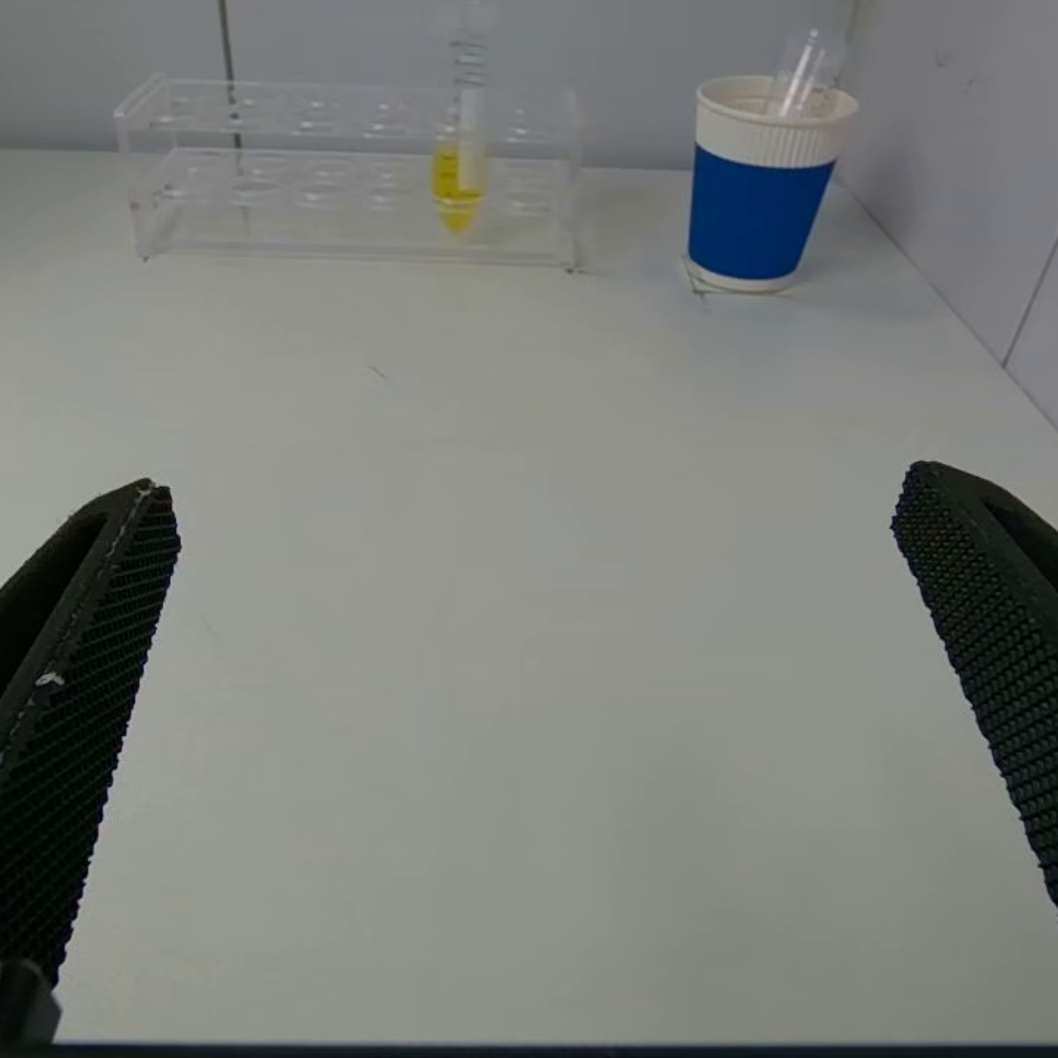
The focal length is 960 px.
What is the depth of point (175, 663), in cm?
28.9
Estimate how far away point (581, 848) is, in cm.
24.4
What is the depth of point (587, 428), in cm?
39.8
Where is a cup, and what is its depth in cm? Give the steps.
Pixel: (766, 152)
Endpoints: (764, 292), (779, 78)
Size in the image = sqrt((779 - 764)^2 + (292 - 78)^2) = 215 px
True size: about 11.0 cm
Distance = focal length * true size / size in the image = 960 * 11.0 / 215 = 49.1 cm
